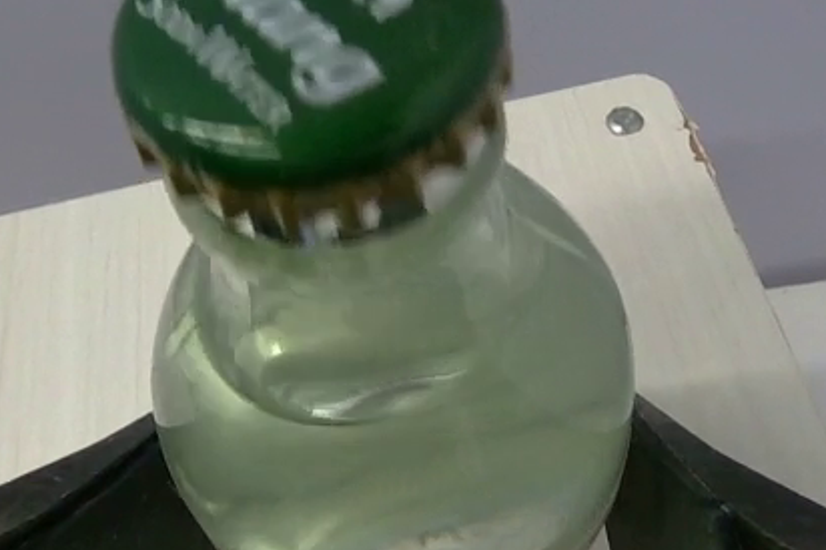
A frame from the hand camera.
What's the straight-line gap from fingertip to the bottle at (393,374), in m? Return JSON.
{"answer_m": 0.064}
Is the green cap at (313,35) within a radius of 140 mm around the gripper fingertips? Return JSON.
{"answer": true}
